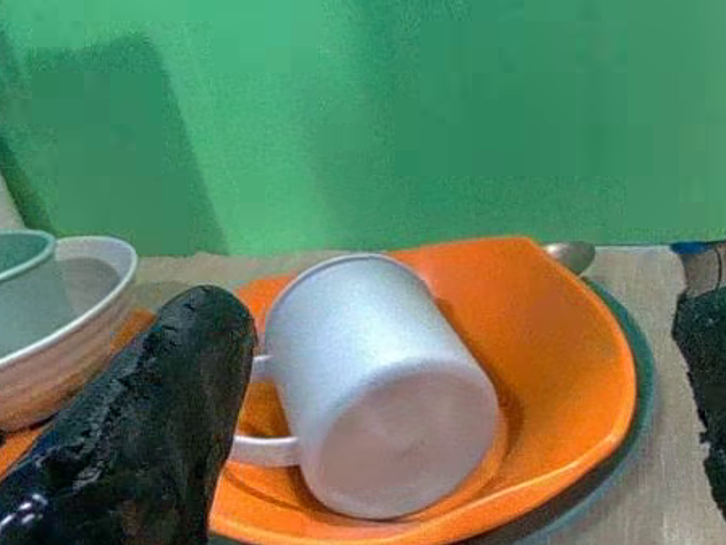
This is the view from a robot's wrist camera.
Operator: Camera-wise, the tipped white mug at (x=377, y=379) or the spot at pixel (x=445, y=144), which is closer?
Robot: the tipped white mug at (x=377, y=379)
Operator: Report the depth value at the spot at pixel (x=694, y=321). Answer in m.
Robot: approximately 0.093 metres
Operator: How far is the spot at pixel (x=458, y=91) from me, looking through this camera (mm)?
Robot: approximately 410 millimetres
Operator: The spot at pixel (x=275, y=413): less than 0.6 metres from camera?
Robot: yes
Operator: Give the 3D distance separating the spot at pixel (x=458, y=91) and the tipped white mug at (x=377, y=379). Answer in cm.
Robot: approximately 24.3 centimetres
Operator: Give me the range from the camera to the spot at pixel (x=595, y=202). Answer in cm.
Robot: approximately 41.9 centimetres
